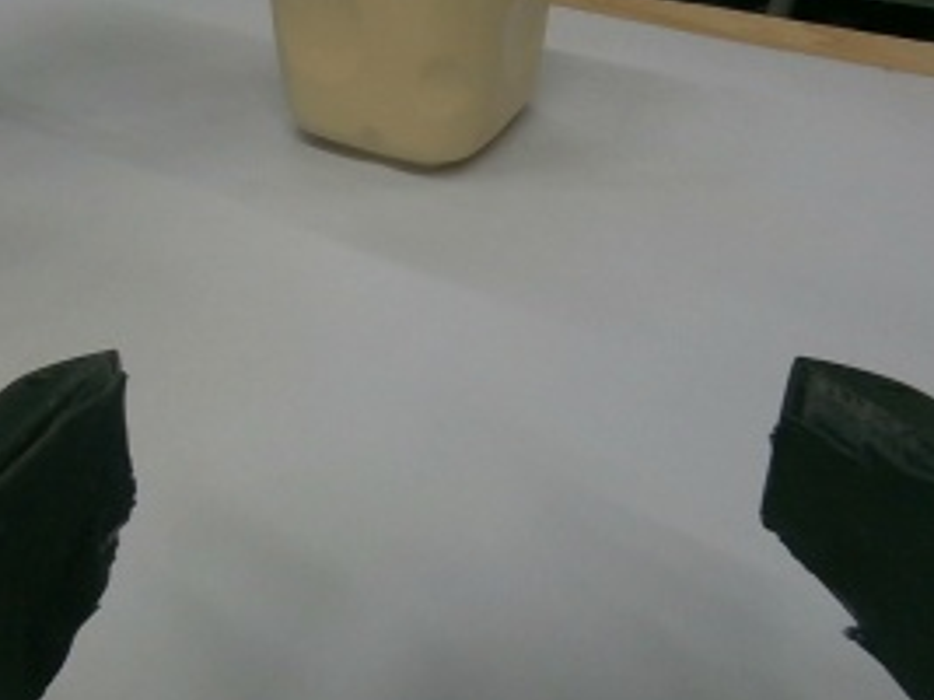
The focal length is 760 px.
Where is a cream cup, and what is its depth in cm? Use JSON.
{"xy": [411, 40], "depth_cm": 23.9}
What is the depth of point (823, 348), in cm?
20.3
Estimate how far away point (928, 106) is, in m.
0.300
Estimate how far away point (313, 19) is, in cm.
25.3
